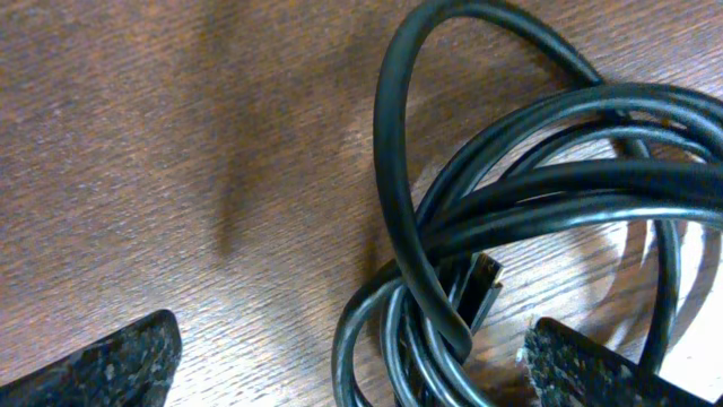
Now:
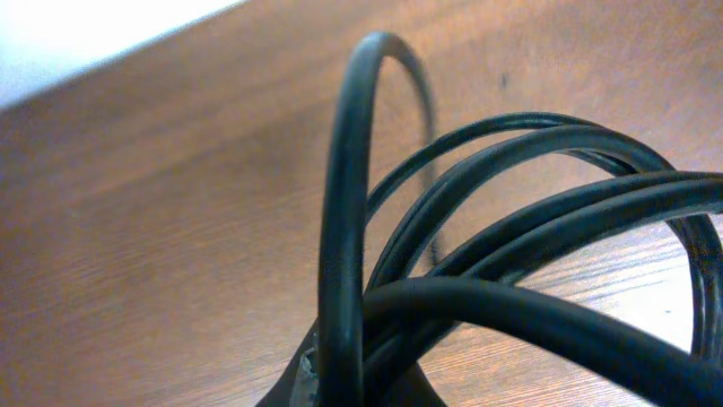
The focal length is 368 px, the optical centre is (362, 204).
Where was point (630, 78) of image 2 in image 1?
out of view
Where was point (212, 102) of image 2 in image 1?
out of view
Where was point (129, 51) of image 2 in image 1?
out of view
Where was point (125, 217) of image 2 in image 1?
out of view
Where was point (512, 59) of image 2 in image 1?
out of view
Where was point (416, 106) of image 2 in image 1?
out of view
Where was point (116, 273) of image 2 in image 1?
out of view
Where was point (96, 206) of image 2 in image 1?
out of view
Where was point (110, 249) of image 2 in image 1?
out of view
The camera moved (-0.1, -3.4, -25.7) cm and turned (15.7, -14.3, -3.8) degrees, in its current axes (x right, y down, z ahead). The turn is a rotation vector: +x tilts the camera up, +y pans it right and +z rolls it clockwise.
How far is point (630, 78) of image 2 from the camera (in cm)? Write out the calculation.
In image 1: out of view, so can't triangulate
Depth by eye ≈ 33.6 cm
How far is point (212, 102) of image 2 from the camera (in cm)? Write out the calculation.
In image 1: out of view, so can't triangulate
Depth by eye ≈ 41.1 cm
